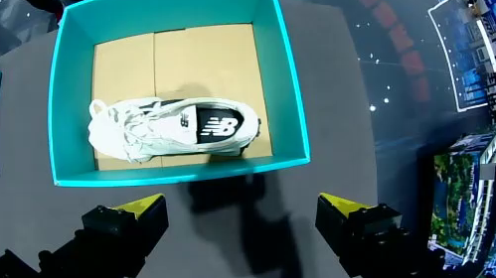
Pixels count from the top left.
(1) How much is the width of the white shoe, in cm?
Solution: 7.7cm
